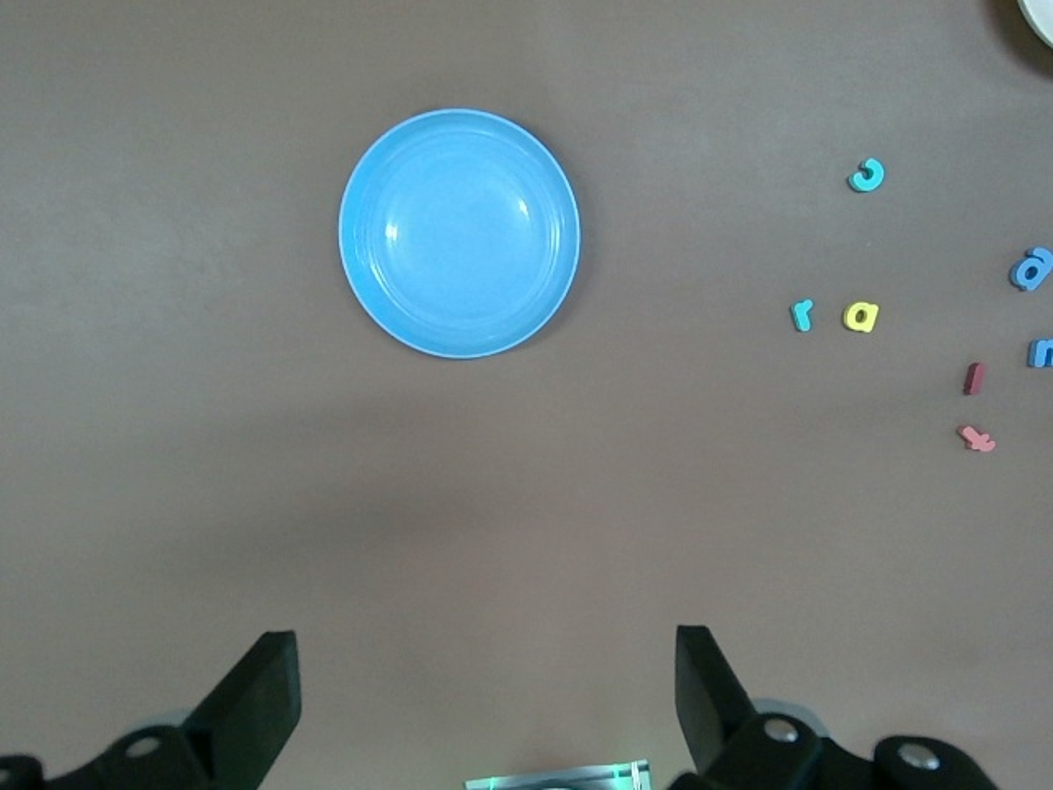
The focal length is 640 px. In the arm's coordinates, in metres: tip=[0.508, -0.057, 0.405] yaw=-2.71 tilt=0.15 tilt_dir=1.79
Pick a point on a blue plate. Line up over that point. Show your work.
Blue plate: pixel (458, 209)
Where the gripper would land: (534, 363)
Error right in the image ~ -0.060 m
Error up in the image ~ 0.132 m
Image right, in the arm's axes = (cos(yaw), sin(yaw)) = (cos(-2.71), sin(-2.71)) = (-0.908, -0.418)
Image up, in the arm's axes = (-sin(yaw), cos(yaw)) = (0.418, -0.908)
Move = error right * image right + error up * image up = -0.060 * (-0.908, -0.418) + 0.132 * (0.418, -0.908) = (0.110, -0.095) m
New position = tip + move = (0.508, -0.057) + (0.110, -0.095) = (0.618, -0.152) m
Distance to move = sqrt(0.110**2 + (-0.095)**2) = 0.145 m
Already lined up (within 0.02 m)? 0.145 >= 0.02, so no
